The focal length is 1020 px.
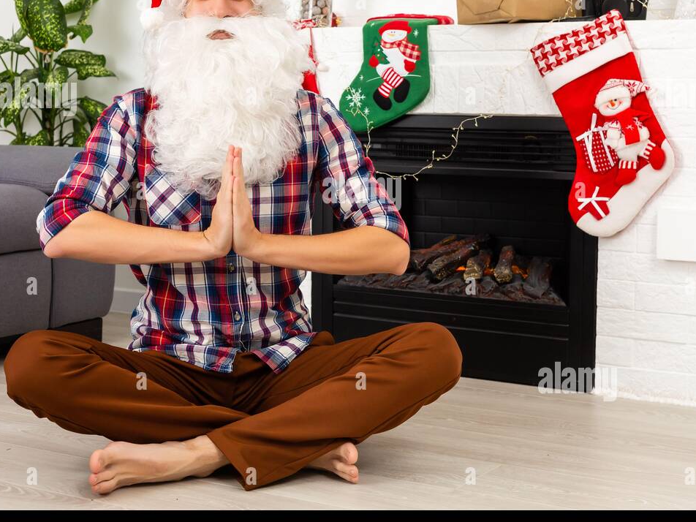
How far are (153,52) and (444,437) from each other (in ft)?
3.38

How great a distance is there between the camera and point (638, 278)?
2.66m

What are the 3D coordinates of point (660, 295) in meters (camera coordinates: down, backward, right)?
(0.09, -2.64, 0.81)

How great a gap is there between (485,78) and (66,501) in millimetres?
1603

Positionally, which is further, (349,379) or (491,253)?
(491,253)

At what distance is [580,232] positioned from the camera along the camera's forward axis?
2.72 metres

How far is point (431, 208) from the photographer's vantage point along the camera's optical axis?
124 inches

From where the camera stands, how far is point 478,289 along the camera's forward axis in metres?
2.89

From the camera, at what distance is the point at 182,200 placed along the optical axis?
1931mm

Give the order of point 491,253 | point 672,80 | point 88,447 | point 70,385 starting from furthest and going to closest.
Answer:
point 491,253
point 672,80
point 88,447
point 70,385

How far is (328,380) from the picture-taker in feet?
6.01

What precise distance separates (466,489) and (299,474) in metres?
0.31

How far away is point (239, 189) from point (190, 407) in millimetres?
401

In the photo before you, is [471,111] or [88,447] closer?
[88,447]

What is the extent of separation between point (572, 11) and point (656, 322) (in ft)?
2.80

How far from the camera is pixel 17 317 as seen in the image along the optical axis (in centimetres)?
287

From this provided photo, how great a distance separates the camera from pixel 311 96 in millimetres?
2034

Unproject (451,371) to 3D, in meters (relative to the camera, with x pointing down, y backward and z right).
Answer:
(0.20, -1.88, 0.19)

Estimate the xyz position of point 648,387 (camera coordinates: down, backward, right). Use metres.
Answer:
(0.33, -2.67, 0.78)

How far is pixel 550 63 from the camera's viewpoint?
2659 mm

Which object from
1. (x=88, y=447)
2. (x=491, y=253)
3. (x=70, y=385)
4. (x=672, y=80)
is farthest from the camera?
(x=491, y=253)

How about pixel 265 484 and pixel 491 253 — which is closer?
pixel 265 484

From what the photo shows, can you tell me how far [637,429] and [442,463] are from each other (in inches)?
22.4
